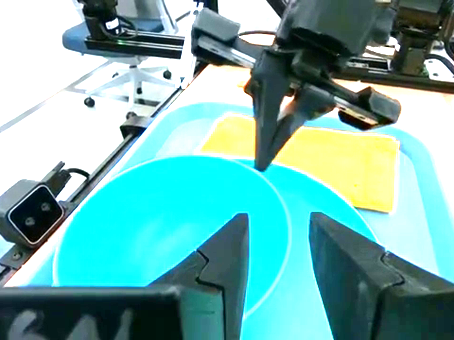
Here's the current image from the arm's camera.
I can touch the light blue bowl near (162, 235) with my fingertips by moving 3 in left, 3 in down and 5 in forward.
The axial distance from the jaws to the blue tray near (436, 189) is 8 in.
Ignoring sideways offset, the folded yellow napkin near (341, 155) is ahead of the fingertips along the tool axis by 10 in.
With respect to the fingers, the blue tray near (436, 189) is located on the right.
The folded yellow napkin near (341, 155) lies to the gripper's right.
